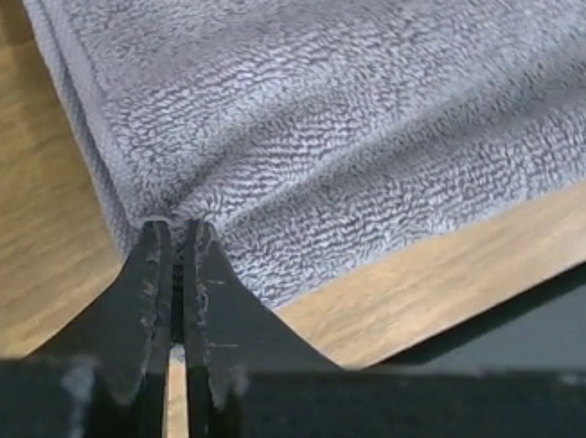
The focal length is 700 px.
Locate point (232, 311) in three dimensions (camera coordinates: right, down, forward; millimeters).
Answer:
(-8, 12, 95)

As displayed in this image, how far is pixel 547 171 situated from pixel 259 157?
0.08 m

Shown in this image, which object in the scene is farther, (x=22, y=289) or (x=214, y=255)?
(x=22, y=289)

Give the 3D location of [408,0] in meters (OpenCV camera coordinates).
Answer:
(0.029, -0.055, 0.175)

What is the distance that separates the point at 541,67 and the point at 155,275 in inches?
5.08

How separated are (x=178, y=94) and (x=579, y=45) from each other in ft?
0.36

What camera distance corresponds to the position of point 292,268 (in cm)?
16.8

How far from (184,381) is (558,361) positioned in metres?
0.20

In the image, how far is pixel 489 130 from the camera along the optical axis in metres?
0.19

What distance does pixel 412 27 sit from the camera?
0.17 metres

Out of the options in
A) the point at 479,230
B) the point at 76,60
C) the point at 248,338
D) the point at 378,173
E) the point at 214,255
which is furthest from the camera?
the point at 479,230

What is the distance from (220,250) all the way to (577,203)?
146 millimetres

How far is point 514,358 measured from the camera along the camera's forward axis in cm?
24.0

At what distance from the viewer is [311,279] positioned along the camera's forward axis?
6.73 inches

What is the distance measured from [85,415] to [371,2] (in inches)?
6.06

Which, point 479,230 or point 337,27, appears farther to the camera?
point 479,230

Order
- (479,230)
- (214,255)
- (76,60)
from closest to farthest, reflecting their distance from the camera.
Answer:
1. (214,255)
2. (76,60)
3. (479,230)

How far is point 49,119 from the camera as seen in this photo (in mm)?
165

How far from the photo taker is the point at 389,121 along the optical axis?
0.571 ft

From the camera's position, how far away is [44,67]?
16.0cm

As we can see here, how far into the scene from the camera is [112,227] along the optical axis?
0.522 feet

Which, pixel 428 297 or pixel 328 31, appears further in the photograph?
pixel 428 297

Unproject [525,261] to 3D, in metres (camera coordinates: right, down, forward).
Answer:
(0.071, 0.012, 0.232)
